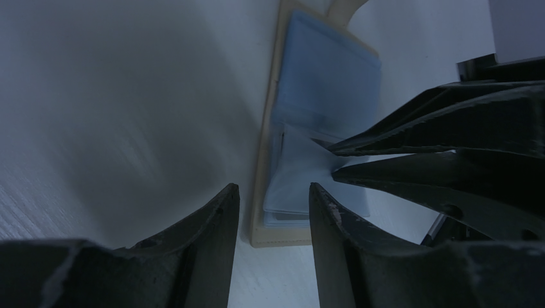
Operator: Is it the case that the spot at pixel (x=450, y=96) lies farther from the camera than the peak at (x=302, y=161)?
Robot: No
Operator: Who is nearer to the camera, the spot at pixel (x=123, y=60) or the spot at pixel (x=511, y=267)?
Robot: The spot at pixel (x=511, y=267), by the look of it.
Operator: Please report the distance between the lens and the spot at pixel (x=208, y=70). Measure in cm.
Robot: Around 15.0 cm.
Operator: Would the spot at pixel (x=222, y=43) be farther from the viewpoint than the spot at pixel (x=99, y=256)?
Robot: Yes
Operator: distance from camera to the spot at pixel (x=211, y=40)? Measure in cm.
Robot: It's about 15.0 cm away.
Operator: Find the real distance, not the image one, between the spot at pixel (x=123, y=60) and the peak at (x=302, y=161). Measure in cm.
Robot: Just about 11.3 cm.
